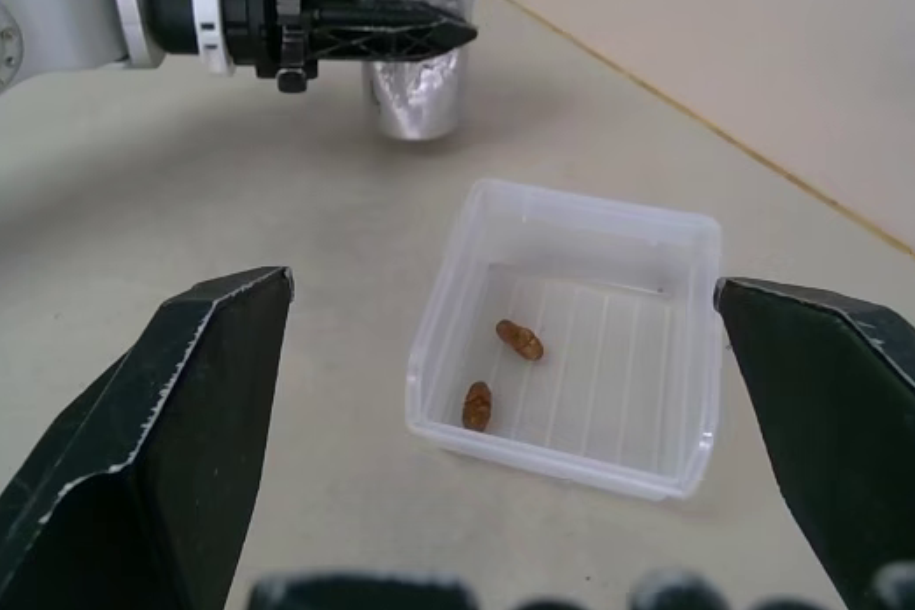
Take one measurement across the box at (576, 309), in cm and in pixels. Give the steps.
Physical size ~ 10.9 cm
Edge pixels: (548, 475), (595, 198)
Size in pixels = sqrt((595 - 548)**2 + (475 - 198)**2) = 281 px
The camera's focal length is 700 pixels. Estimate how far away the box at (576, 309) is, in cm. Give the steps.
Distance = focal length * physical size / size in pixels = 700 * 10.9 / 281 = 27.2 cm
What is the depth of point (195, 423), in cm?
6.8
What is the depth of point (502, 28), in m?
0.421
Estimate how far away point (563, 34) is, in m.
0.419
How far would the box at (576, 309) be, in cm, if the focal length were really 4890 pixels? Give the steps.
Distance = focal length * physical size / size in pixels = 4890 * 10.9 / 281 = 189.7 cm
